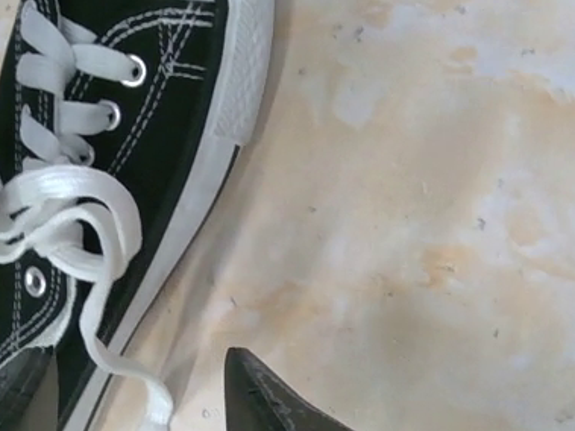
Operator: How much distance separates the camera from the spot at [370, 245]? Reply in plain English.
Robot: Roughly 20.6 centimetres from the viewpoint.
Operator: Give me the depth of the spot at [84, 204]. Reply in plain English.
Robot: Looks like 17.3 centimetres.
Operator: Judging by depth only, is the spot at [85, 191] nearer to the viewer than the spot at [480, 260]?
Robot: Yes
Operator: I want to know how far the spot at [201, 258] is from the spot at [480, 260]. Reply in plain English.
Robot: Best guess: 8.6 centimetres.
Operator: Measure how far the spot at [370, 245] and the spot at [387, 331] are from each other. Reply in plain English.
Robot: Roughly 2.6 centimetres.
